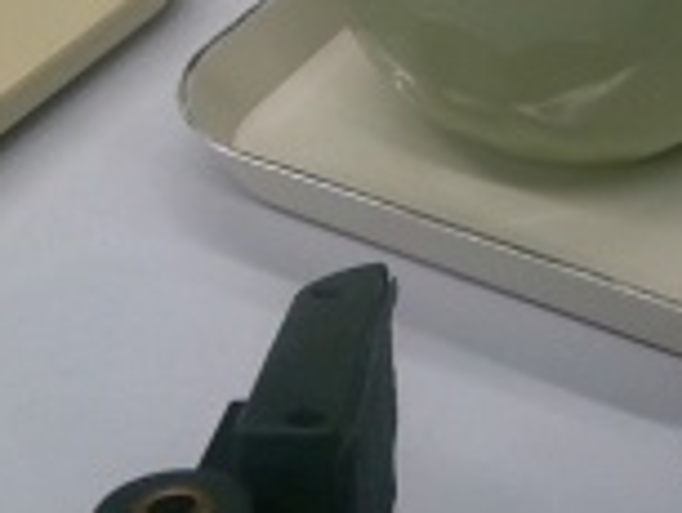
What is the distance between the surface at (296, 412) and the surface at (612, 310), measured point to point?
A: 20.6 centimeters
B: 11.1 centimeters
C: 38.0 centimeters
B: 11.1 centimeters

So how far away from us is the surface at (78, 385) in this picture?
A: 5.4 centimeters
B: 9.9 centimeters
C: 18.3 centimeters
C: 18.3 centimeters

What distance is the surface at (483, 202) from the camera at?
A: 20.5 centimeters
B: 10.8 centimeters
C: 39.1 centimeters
A: 20.5 centimeters

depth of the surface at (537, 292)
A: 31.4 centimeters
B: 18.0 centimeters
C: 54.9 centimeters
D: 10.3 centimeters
B: 18.0 centimeters

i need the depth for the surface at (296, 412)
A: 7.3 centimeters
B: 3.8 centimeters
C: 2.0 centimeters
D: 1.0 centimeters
A: 7.3 centimeters

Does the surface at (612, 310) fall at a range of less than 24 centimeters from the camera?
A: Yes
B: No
A: Yes

